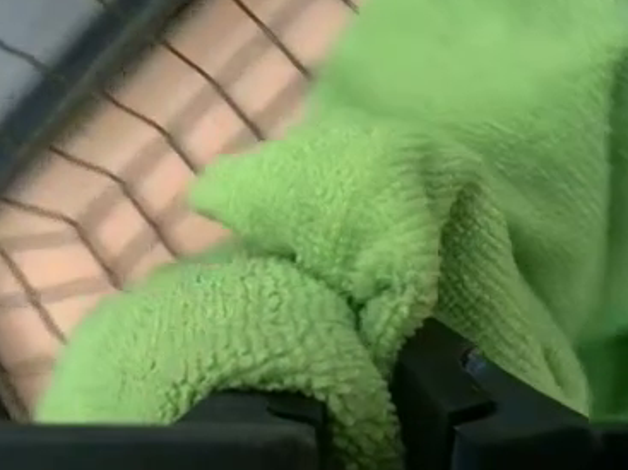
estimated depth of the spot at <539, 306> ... 5 inches
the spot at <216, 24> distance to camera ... 9 inches
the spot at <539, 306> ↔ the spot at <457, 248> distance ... 1 inch
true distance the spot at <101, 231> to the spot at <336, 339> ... 7 inches
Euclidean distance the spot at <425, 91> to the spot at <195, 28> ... 4 inches
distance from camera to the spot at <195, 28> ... 9 inches
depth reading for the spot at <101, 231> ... 9 inches
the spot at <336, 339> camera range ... 3 inches
